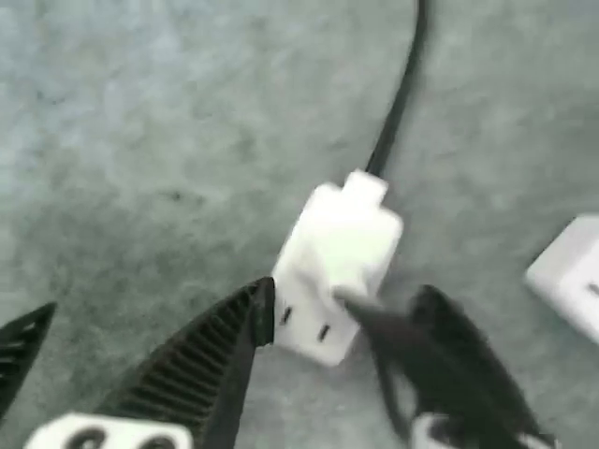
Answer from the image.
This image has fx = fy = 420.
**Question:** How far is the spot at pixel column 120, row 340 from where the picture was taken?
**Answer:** 140 mm

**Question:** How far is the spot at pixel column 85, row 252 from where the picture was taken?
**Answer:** 135 mm

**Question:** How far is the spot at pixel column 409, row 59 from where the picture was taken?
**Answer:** 128 mm

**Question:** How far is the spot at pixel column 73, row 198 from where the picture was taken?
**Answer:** 133 mm

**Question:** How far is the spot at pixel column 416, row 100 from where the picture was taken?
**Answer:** 130 mm

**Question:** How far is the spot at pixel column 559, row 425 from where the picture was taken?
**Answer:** 145 mm

